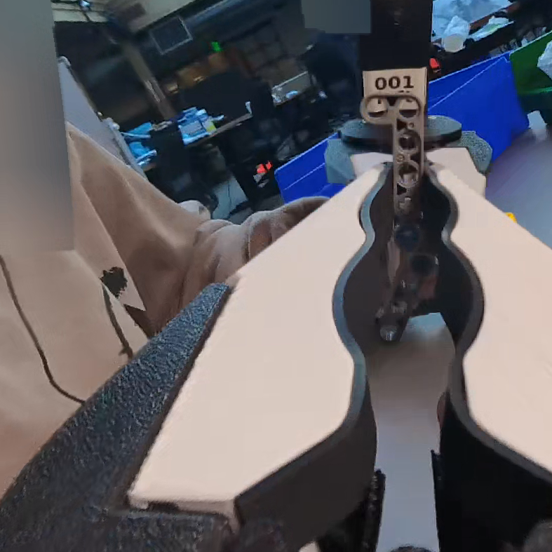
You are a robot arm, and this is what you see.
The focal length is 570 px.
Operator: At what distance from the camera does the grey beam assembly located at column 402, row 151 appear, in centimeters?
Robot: 13.7 centimeters
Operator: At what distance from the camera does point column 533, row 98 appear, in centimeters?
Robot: 63.0 centimeters
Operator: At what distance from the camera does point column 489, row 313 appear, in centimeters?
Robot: 8.3 centimeters
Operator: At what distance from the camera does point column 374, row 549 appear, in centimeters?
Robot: 24.3 centimeters
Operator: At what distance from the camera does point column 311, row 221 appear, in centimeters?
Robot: 11.1 centimeters
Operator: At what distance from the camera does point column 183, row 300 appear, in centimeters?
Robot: 46.3 centimeters
